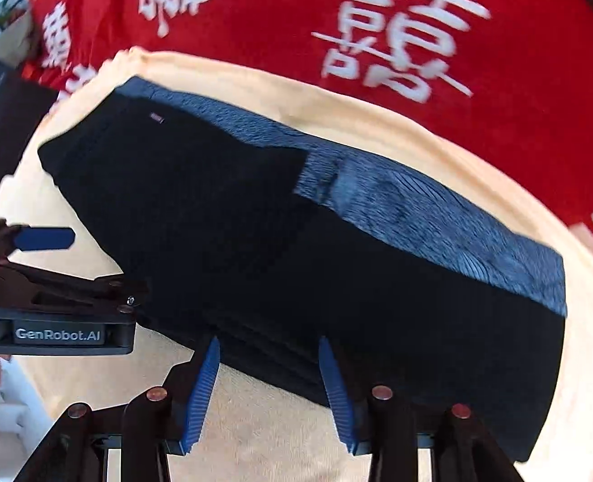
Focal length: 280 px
Distance, the point at 468,109 to the point at 471,141, in cm? A rough figure will do. Return JSON.

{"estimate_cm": 3}

Would the point at 348,84 be more than 10 centimeters from the camera in this shot? Return JSON.

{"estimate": true}

i need the depth for the point at 214,474
Measure in cm. A rough figure will do. Return JSON.

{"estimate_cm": 13}

How far apart, point to point, are the point at 460,89 and the point at 273,236, in cm? A rough figure will do. Return JSON.

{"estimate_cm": 21}

